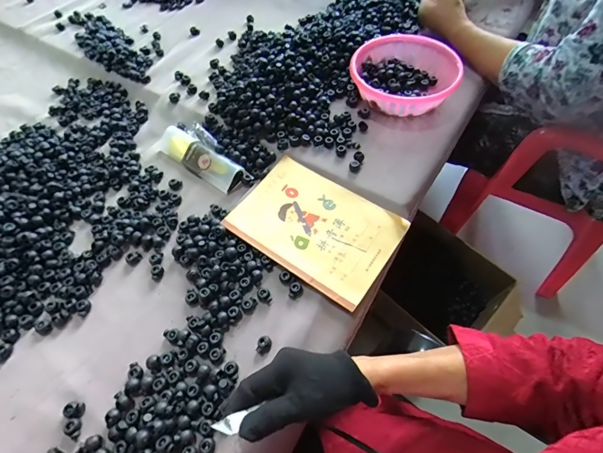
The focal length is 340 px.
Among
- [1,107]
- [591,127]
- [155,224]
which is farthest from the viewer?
[1,107]

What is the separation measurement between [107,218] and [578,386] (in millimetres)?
573

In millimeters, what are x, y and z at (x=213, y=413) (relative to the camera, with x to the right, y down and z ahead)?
(-90, 192, 352)

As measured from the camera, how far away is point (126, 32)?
2.377ft

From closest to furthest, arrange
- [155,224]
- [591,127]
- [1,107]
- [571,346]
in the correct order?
[571,346] → [155,224] → [591,127] → [1,107]

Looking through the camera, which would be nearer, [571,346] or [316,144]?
[571,346]

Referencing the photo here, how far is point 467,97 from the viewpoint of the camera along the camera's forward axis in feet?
1.936

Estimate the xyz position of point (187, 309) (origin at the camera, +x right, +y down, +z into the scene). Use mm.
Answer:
(-138, 100, 418)

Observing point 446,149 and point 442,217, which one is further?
point 442,217

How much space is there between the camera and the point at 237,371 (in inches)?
14.61

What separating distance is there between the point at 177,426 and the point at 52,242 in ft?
0.991

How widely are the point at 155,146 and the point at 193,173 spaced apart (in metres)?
0.090

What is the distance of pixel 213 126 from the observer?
56.1 cm

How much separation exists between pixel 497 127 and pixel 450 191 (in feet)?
0.628

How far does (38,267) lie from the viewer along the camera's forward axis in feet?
1.453

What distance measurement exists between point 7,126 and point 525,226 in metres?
1.147

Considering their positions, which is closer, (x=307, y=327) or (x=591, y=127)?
(x=307, y=327)

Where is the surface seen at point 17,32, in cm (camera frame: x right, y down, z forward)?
(-64.1, -43.8, 77.6)

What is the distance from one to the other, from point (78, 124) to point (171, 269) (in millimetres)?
357

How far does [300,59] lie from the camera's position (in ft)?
1.949

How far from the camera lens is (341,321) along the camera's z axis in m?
0.404

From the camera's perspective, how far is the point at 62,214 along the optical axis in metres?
0.492

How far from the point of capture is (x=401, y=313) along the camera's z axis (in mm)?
756
